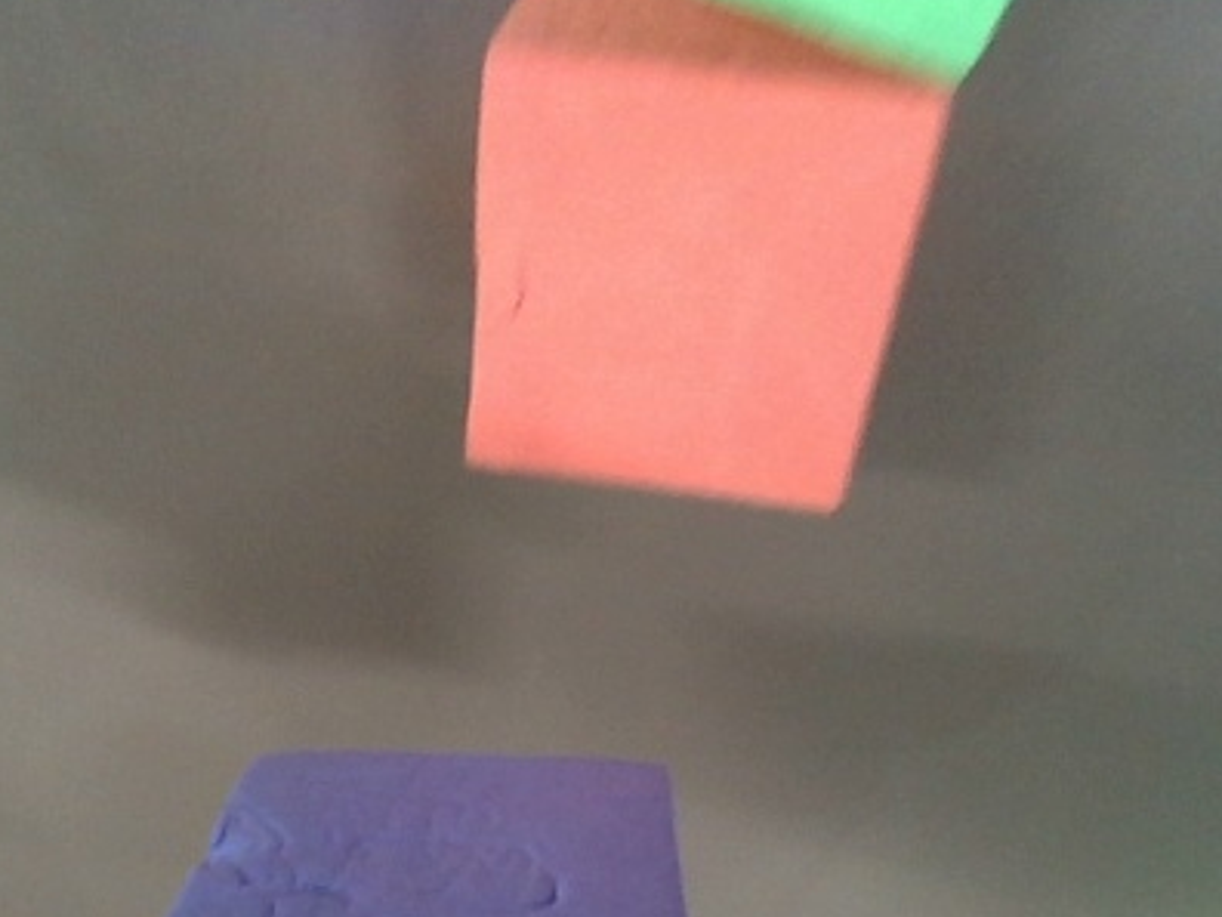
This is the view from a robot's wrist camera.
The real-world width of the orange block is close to 0.058 metres.
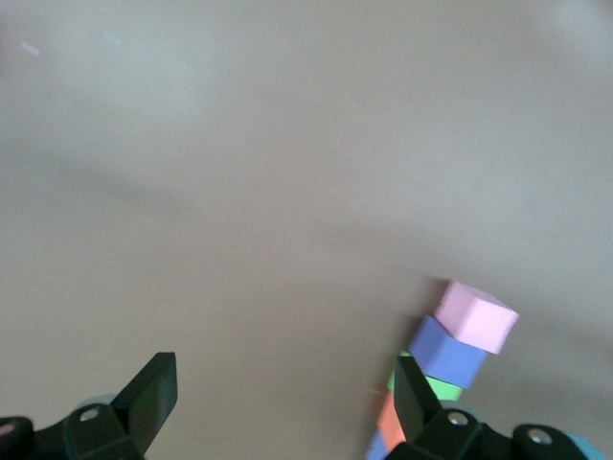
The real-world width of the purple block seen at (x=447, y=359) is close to 0.057 metres.
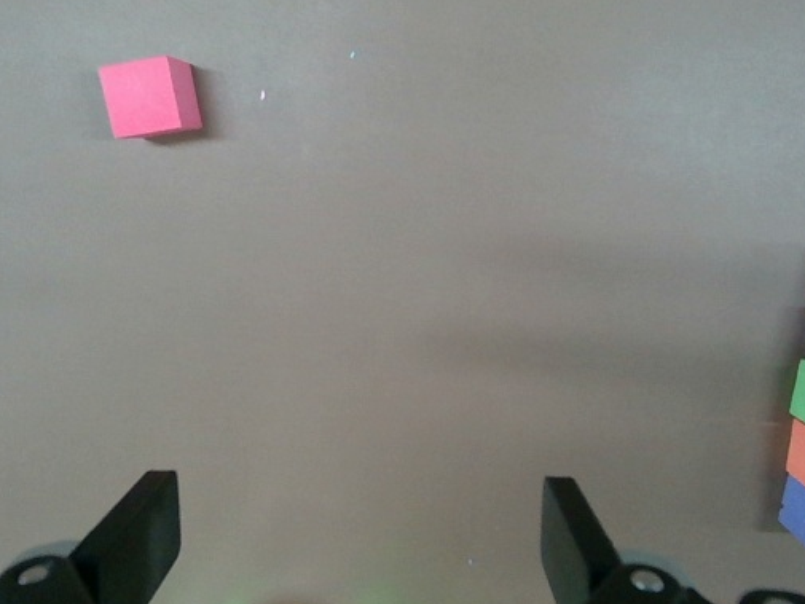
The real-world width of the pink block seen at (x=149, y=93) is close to 0.075 metres.
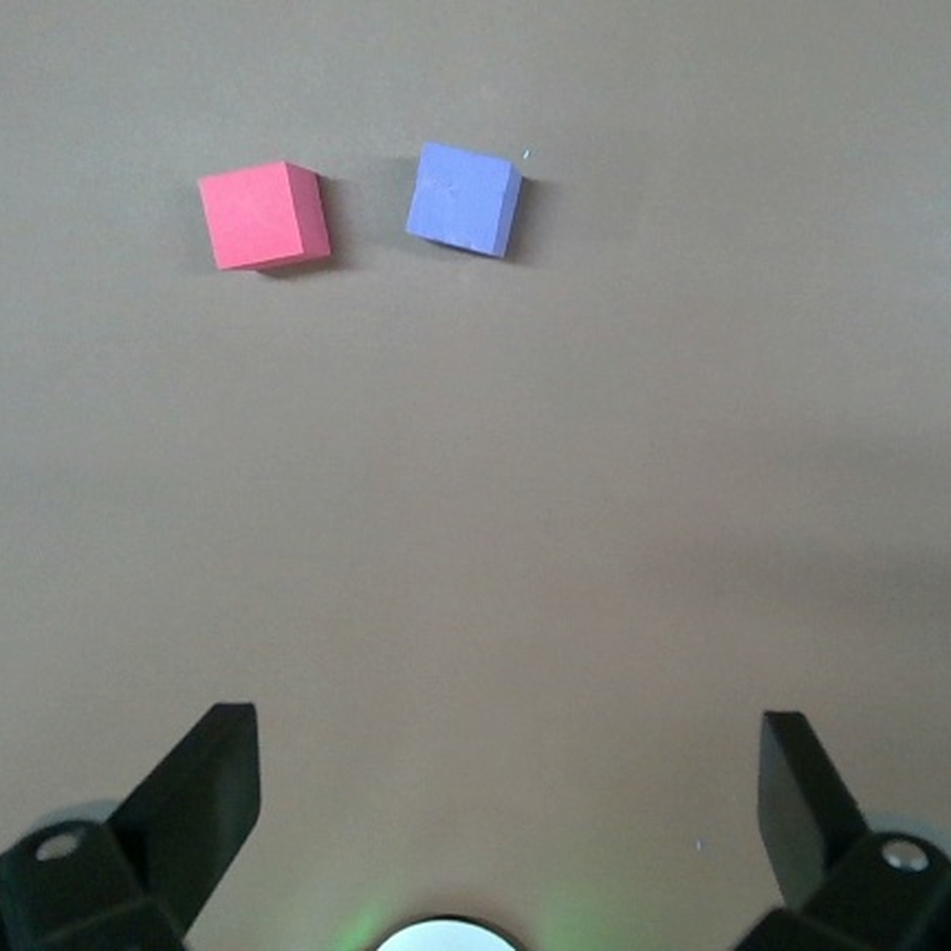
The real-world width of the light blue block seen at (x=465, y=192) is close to 0.063 metres.
